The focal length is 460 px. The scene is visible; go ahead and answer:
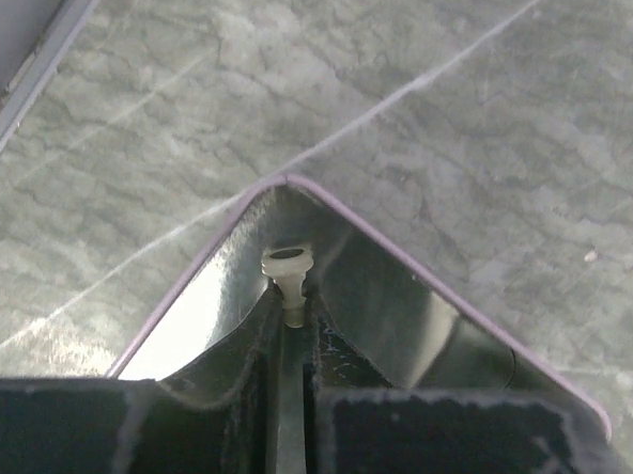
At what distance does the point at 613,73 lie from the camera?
0.159 metres

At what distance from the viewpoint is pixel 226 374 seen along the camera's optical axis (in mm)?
82

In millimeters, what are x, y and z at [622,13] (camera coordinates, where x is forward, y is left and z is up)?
(158, -104, 76)

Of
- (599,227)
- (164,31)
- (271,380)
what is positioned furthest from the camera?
(599,227)

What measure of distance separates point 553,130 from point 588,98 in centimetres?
1.7

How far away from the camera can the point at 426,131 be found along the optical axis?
0.507 ft

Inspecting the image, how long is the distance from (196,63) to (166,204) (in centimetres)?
4.5

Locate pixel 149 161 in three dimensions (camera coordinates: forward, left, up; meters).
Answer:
(0.146, 0.053, 0.024)

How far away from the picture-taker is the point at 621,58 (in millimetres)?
159

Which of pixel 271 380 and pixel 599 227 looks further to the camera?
pixel 599 227

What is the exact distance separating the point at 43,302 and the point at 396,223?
0.388ft

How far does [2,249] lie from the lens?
0.474 ft

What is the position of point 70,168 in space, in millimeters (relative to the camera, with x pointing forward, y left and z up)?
(144, 77, 22)

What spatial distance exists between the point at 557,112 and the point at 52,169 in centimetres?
16.7

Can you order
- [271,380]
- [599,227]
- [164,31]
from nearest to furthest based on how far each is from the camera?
[271,380]
[164,31]
[599,227]

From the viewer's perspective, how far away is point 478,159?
158mm

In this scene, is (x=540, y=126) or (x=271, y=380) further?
(x=540, y=126)

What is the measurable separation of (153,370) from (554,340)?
0.143 m

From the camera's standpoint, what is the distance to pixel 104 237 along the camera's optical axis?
147 mm

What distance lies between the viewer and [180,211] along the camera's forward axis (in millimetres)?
149

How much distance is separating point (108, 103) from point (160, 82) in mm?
17

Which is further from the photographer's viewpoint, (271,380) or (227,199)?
(227,199)

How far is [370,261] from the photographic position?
15.6cm
